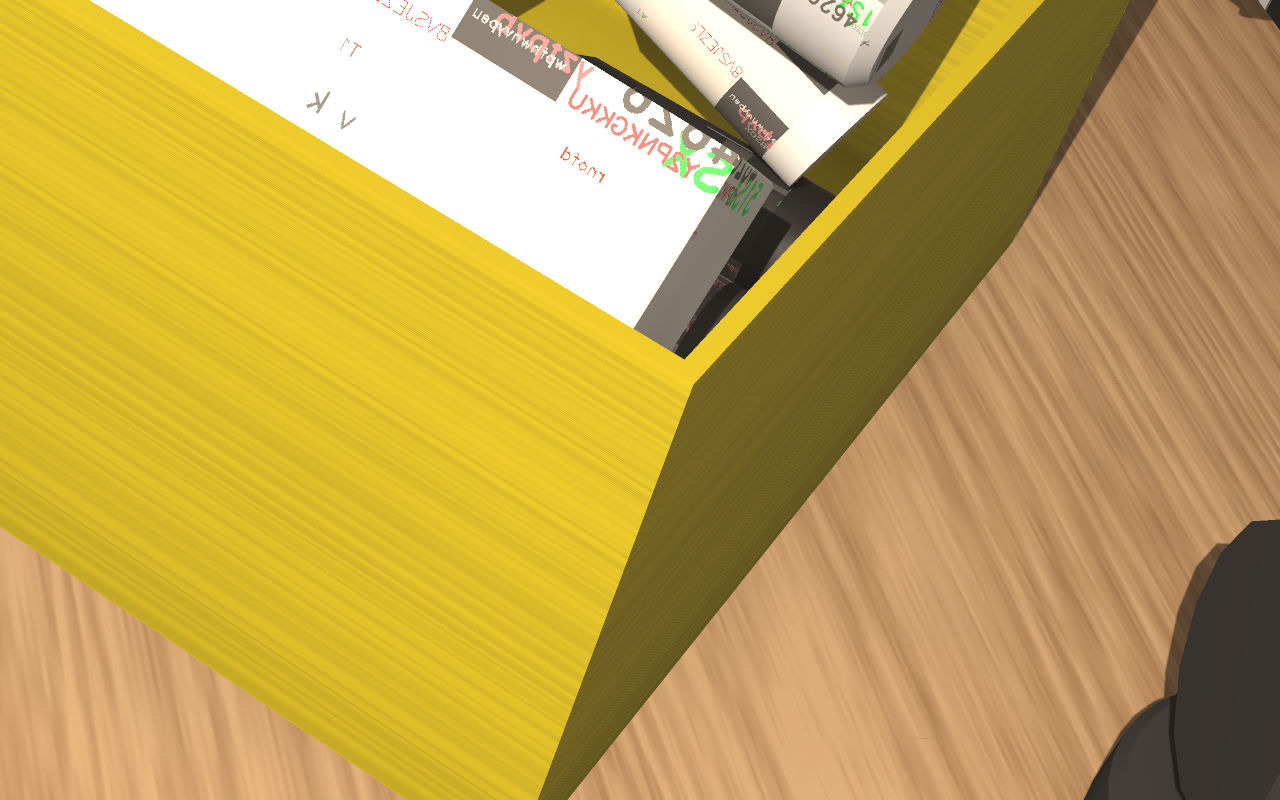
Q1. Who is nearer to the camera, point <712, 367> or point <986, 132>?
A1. point <712, 367>

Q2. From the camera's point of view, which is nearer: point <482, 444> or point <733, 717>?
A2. point <482, 444>

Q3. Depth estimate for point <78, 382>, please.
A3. roughly 69.0 cm

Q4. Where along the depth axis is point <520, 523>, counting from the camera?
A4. roughly 62.1 cm

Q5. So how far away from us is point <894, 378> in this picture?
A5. roughly 88.7 cm

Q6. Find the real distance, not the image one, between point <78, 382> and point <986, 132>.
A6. roughly 30.0 cm

